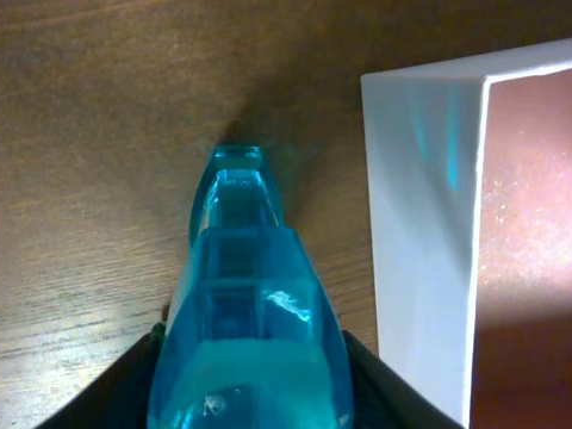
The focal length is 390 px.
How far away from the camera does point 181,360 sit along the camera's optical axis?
0.068m

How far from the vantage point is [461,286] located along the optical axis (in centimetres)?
11.1

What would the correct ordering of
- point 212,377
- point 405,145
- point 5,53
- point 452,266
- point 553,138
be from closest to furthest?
point 212,377, point 452,266, point 405,145, point 5,53, point 553,138

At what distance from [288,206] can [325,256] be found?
34mm

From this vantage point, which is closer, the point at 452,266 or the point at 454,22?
the point at 452,266

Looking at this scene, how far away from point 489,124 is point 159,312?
0.624 feet

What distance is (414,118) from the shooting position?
0.126 m

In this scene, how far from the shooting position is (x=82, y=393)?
62 mm

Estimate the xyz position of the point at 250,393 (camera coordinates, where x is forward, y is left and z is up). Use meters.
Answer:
(0.067, 0.006, -0.031)

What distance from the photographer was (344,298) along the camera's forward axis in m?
0.214

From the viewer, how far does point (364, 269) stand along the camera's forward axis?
20.9 cm

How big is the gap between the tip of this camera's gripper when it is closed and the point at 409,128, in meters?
0.087

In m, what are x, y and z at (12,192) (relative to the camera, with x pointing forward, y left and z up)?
(0.179, 0.135, 0.011)

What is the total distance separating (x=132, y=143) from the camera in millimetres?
176

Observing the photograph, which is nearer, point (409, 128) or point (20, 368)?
point (409, 128)

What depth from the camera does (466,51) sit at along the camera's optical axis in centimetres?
17.5

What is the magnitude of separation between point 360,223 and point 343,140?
4.3 centimetres

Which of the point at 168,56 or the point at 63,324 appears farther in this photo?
the point at 63,324

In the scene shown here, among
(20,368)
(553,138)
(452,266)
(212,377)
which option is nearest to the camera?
(212,377)

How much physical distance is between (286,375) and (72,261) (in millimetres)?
168

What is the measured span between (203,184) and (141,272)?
0.203 ft

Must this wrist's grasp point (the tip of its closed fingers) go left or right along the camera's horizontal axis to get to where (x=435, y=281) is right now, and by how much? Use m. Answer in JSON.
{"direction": "right", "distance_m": 0.057}

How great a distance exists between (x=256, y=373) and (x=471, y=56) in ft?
0.554

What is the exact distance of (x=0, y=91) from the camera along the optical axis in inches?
6.42

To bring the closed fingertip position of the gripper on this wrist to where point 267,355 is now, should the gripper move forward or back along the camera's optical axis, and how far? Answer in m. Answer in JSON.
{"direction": "back", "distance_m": 0.025}

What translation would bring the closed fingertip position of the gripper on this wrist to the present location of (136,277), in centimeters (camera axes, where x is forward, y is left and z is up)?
(10.5, 7.0, 0.1)

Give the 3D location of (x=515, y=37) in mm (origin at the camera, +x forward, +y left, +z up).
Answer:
(175, -98, 76)
